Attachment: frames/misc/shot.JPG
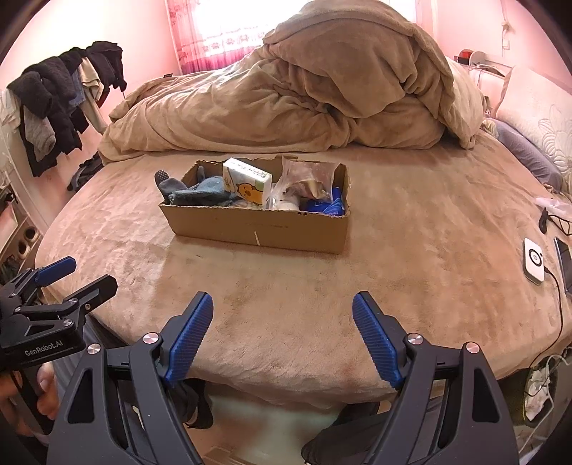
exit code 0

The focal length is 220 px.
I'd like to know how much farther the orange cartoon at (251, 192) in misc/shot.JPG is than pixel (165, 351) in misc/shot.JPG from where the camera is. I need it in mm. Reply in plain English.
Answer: Around 207 millimeters deeper.
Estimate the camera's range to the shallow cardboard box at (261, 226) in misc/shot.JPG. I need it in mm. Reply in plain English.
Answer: That's 264 millimeters.
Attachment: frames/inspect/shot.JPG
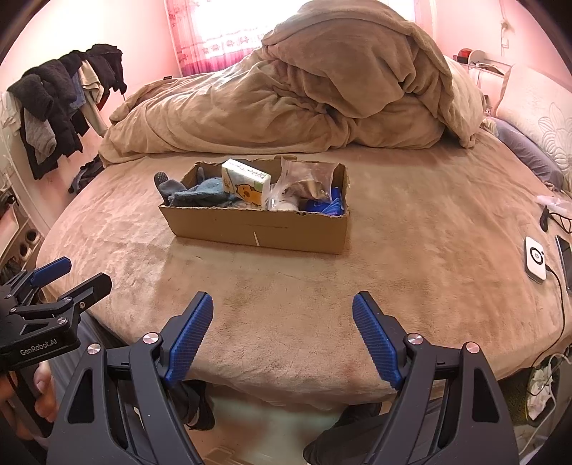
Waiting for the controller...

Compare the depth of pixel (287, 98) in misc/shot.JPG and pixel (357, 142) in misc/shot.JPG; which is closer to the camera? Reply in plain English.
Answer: Pixel (287, 98) in misc/shot.JPG is closer to the camera.
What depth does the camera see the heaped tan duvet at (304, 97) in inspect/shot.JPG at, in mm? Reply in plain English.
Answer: About 457 millimeters from the camera.
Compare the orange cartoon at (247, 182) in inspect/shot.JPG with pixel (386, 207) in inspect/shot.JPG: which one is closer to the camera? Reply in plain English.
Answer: That's the orange cartoon at (247, 182) in inspect/shot.JPG.
